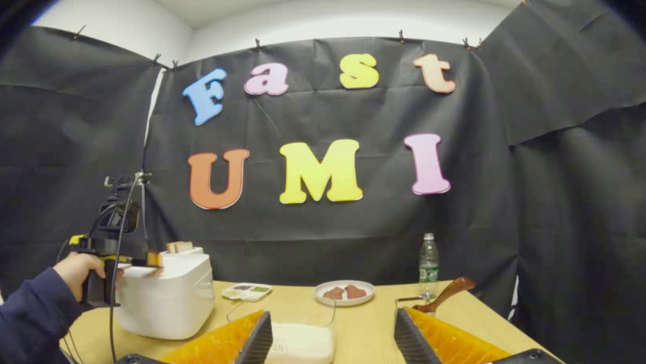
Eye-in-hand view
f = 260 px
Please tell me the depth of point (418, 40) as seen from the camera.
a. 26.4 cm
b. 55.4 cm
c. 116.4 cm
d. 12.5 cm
c.
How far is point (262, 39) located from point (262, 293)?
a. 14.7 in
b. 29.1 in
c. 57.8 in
c.
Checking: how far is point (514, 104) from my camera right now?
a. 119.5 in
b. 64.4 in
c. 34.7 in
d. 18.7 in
c.
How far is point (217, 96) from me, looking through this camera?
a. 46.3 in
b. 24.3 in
a.
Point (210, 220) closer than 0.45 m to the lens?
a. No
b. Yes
a.
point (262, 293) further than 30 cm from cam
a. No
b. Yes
b.
